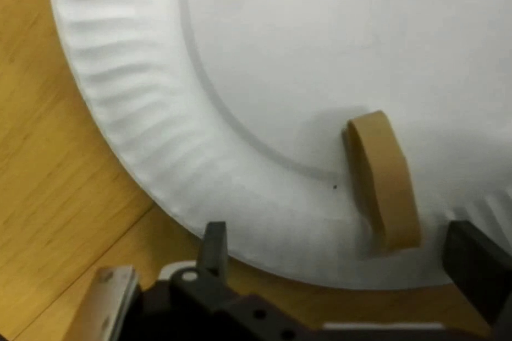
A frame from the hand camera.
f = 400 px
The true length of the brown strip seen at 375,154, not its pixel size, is 5.3 centimeters.
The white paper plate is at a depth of 16.1 centimeters.
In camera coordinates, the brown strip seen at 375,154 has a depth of 14.5 centimeters.
